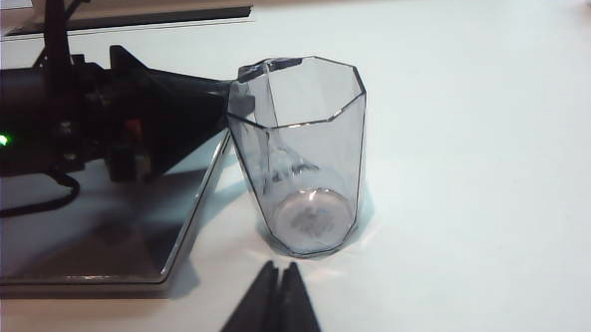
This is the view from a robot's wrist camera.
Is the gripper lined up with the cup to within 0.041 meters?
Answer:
No.
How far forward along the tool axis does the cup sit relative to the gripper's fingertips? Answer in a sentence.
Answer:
For the fingertips to be even with the cup, the arm must advance 0.130 meters.
